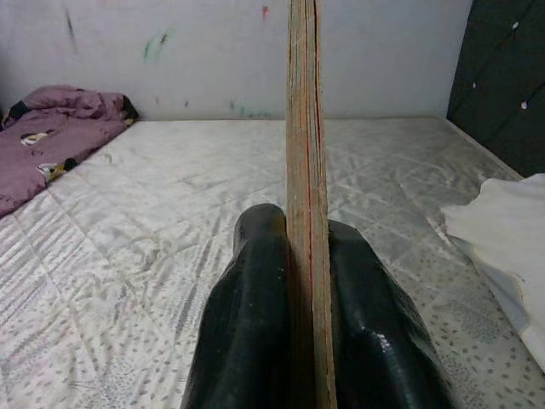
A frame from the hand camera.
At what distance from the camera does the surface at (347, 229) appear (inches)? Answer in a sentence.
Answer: Seen from the camera, the surface at (347, 229) lies at a depth of 3.3 inches.
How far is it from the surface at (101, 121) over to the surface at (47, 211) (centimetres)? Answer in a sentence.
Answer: Measured point to point, the surface at (101, 121) and the surface at (47, 211) are 58.7 centimetres apart.
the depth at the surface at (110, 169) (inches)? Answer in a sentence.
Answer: The surface at (110, 169) has a depth from the camera of 41.9 inches.
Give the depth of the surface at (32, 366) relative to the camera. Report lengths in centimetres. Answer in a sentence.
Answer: The surface at (32, 366) sits 49.6 centimetres from the camera.
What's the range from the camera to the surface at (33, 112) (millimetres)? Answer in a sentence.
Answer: The distance between the lens and the surface at (33, 112) is 1388 millimetres.
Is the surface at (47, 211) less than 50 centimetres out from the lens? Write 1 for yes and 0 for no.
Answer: 0
